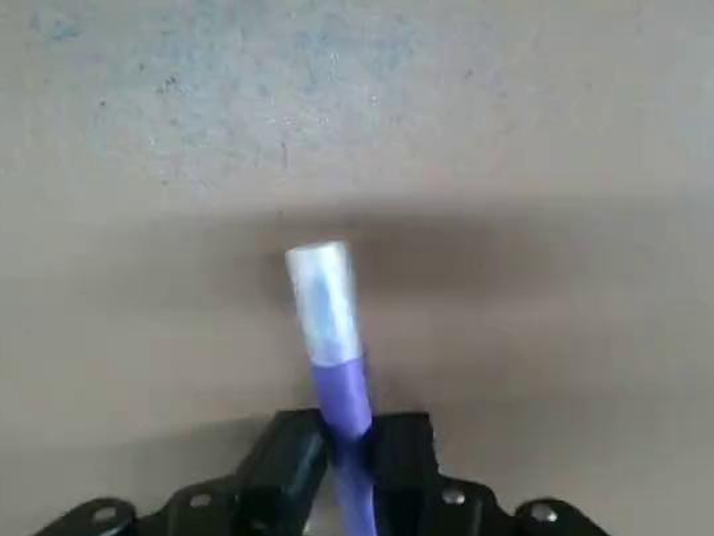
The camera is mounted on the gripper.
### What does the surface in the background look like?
It is a plain beige or light grey-brown surface with some shadows across it.

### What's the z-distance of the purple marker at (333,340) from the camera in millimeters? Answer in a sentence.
The purple marker at (333,340) sits about 148 mm away.

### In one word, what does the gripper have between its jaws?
Marker

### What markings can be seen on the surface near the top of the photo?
There are faint bluish smudges and small dark specks on it.

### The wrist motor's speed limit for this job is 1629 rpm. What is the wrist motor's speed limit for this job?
1629 rpm

